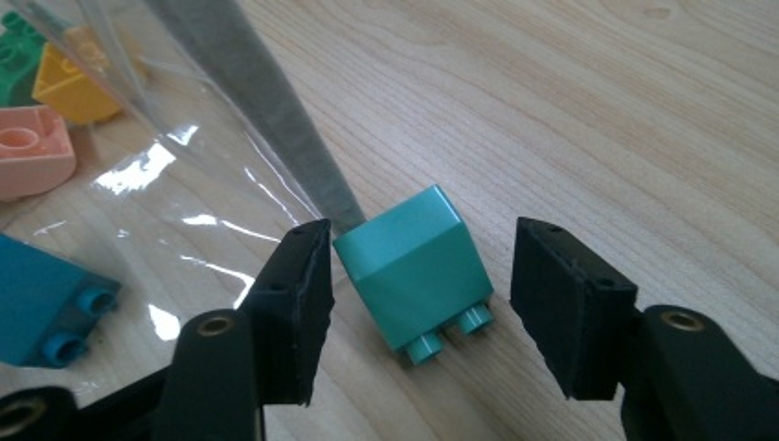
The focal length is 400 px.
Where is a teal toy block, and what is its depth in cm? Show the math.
Position in the image: (414, 261)
Edge pixels: (385, 212), (447, 321)
Size in pixels = √((447 − 385)² + (321 − 212)²) = 125 px
True size ≈ 3.3 cm
Depth = focal length × true size / size in pixels = 400 × 3.3 / 125 = 10.6 cm
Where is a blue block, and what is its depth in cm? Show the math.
Position in the image: (41, 298)
Edge pixels: (59, 258), (59, 368)
Size in pixels = 368 − 258 = 110 px
True size ≈ 3.4 cm
Depth = focal length × true size / size in pixels = 400 × 3.4 / 110 = 12.4 cm
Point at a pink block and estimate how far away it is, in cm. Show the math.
Position in the image: (32, 151)
Edge pixels: (38, 105), (38, 193)
Size in pixels = 193 − 105 = 88 px
True size ≈ 3.6 cm
Depth = focal length × true size / size in pixels = 400 × 3.6 / 88 = 16.4 cm
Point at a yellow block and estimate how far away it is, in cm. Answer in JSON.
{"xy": [74, 78], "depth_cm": 15.5}
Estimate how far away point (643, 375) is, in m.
0.06
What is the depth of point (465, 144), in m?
0.14
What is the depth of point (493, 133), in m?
0.14
